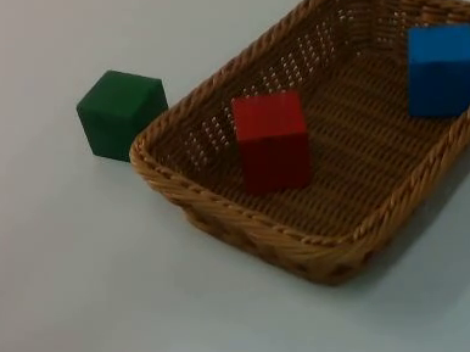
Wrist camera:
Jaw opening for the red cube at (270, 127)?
about 48 mm

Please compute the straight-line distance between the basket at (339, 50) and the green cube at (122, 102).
about 196 mm

